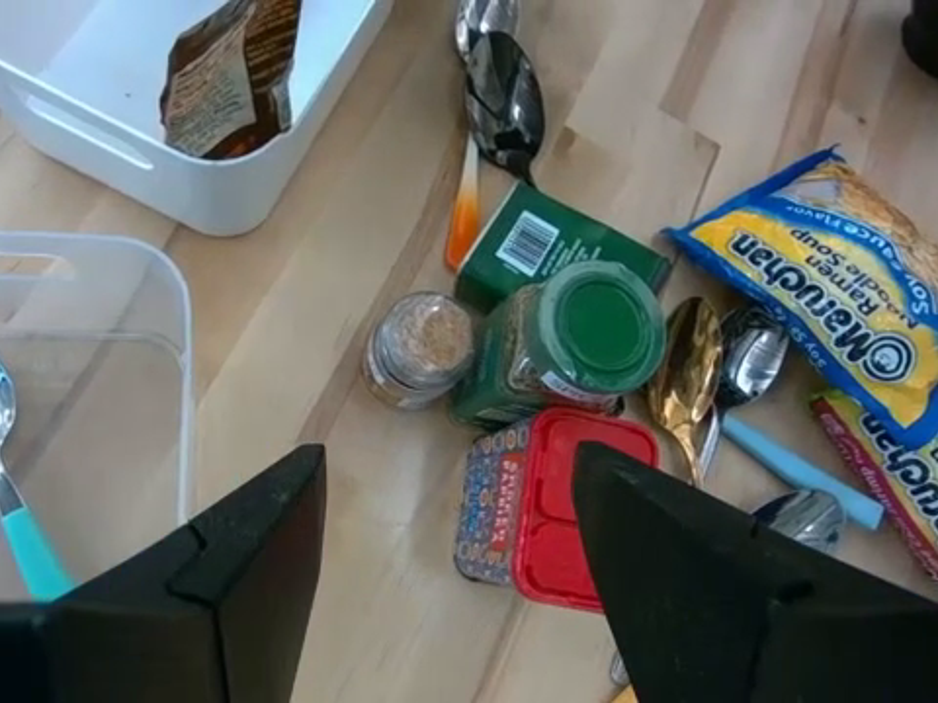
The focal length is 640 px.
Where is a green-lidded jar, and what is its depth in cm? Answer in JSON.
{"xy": [571, 340], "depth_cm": 19.7}
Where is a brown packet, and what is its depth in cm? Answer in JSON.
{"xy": [231, 55], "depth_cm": 22.2}
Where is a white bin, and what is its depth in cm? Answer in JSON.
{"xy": [63, 57], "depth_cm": 29.8}
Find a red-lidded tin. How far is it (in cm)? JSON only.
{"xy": [554, 582], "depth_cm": 20.3}
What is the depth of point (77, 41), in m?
0.301
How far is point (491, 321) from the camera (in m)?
0.244
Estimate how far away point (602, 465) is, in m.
0.094
